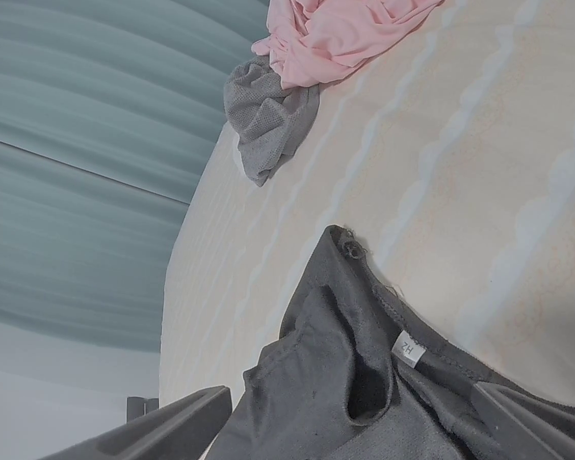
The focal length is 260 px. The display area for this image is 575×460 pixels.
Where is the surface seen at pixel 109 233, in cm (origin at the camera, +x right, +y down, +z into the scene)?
(-117.1, -0.2, 162.0)

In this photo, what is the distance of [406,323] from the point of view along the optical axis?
128 millimetres

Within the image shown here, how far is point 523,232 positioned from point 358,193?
0.127m

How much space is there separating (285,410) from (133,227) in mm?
1780

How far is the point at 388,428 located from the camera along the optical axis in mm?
105

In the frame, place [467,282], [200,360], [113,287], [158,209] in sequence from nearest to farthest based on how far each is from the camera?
1. [467,282]
2. [200,360]
3. [158,209]
4. [113,287]

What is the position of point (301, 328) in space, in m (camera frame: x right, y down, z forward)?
(0.009, 0.072, 0.188)

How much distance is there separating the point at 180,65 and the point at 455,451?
162.2 cm

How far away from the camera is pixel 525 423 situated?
0.132ft

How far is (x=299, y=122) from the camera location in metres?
0.322

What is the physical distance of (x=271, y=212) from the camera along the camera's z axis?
1.119 ft

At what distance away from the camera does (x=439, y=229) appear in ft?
0.427

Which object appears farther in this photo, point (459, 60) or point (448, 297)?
point (459, 60)

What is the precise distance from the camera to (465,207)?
0.119 meters

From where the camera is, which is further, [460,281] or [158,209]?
[158,209]

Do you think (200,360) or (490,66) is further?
(200,360)

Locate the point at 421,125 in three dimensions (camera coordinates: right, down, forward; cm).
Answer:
(9.0, -7.6, 16.5)

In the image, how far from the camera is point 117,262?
1.749 metres

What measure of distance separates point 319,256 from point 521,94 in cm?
16.8

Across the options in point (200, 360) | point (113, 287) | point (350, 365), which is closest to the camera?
point (350, 365)

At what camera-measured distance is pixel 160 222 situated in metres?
1.680

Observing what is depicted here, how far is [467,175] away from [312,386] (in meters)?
0.165

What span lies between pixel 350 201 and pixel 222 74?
141.7 cm
